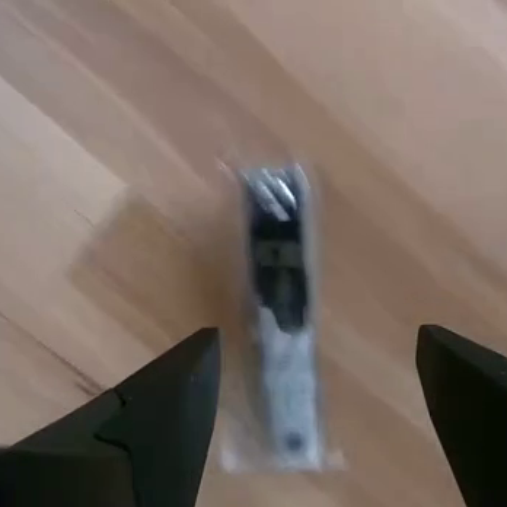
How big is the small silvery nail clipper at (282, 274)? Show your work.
Actual size ~ 8.9 cm
Edges: (274, 168), (299, 470)
Size in the image = sqrt((299 - 274)**2 + (470 - 168)**2) = 303 px
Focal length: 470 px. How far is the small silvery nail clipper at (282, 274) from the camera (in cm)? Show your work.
Distance from the camera = focal length * actual size / size in the image = 470 * 8.9 / 303 = 13.8 cm
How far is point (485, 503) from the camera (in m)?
0.079
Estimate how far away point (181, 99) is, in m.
0.130
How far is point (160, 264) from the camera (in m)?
0.136
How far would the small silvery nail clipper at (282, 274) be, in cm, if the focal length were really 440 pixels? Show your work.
Distance from the camera = focal length * actual size / size in the image = 440 * 8.9 / 303 = 12.9 cm
